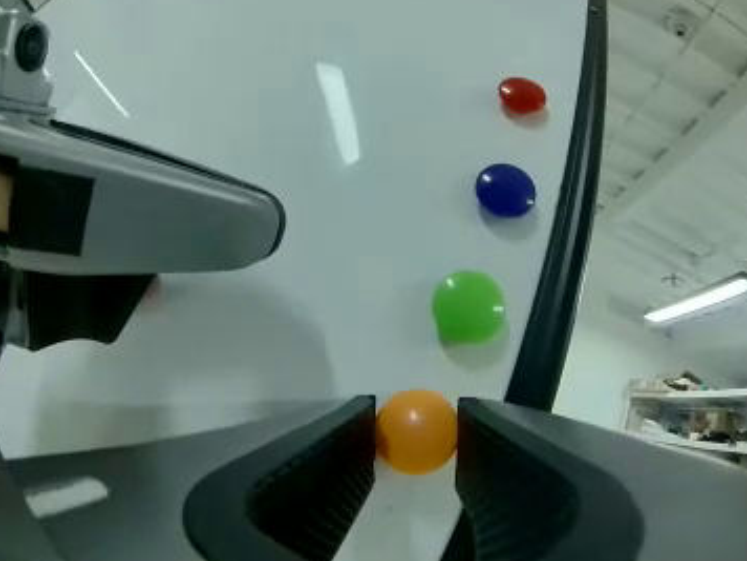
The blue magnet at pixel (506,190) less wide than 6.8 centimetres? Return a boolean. True
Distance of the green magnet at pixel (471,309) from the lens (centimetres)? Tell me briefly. Around 11.7 centimetres.
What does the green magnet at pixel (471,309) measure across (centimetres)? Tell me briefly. 2.7 centimetres, roughly.
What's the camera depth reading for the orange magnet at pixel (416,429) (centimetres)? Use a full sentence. The camera is 9.9 centimetres from the orange magnet at pixel (416,429).
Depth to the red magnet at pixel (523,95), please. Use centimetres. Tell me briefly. The red magnet at pixel (523,95) sits about 16.9 centimetres away.
